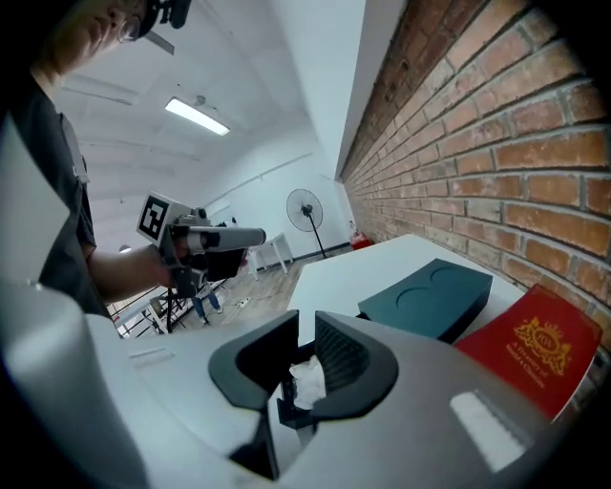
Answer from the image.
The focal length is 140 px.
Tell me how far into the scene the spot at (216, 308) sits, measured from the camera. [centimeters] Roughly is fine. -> It's about 210cm away.
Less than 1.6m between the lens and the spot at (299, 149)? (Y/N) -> N
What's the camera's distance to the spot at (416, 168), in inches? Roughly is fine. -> About 18in from the camera.
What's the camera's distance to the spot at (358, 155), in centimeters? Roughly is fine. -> It's 109cm away.
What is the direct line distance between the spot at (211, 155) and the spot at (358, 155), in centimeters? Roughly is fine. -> approx 369cm
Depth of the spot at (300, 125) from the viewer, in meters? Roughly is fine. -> Estimated at 2.47m.
